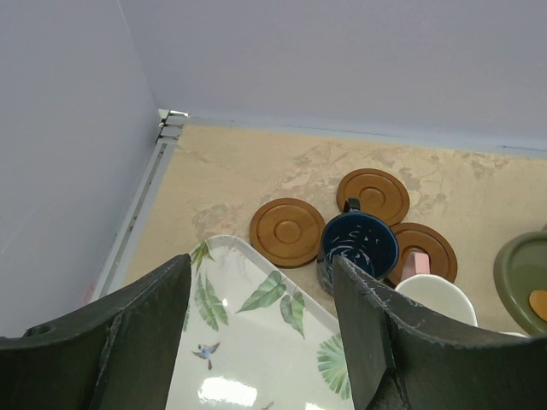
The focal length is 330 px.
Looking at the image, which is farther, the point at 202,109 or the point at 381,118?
the point at 202,109

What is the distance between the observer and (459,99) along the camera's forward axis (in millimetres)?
537

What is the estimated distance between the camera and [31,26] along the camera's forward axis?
1.098 ft

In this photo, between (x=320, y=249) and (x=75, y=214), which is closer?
(x=320, y=249)

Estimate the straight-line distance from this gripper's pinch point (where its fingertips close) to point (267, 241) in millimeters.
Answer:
319

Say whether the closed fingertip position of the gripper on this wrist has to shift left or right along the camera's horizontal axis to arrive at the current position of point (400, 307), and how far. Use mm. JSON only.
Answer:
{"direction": "right", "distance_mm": 40}

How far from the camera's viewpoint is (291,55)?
20.19 inches

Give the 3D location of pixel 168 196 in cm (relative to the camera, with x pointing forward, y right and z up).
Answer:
(51.7, -17.1, 1.7)

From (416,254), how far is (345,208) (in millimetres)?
108

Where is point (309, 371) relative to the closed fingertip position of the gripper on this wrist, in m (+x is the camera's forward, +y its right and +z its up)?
(0.231, 0.044, -0.164)

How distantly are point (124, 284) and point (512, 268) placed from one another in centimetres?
52.3

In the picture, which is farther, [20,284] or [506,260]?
[506,260]

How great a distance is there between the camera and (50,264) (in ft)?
1.294

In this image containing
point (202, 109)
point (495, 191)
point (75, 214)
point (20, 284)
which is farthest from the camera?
point (202, 109)

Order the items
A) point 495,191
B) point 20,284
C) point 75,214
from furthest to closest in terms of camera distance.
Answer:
point 495,191, point 75,214, point 20,284

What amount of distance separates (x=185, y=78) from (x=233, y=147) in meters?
0.147

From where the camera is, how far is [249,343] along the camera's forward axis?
396mm

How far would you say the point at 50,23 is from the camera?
1.179ft

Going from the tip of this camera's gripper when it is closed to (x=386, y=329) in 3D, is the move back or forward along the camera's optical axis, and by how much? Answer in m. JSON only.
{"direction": "back", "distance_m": 0.069}

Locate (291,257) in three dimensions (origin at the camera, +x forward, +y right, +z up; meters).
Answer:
(0.454, 0.018, -0.068)

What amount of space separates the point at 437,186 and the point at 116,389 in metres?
0.545

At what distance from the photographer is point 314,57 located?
20.10 inches

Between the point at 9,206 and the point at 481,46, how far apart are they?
61.0cm

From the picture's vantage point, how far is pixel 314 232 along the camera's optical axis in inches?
18.68

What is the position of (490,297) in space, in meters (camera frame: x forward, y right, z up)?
(0.434, 0.278, -0.118)

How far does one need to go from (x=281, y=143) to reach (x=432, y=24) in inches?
11.00

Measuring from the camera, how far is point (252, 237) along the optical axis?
0.469m
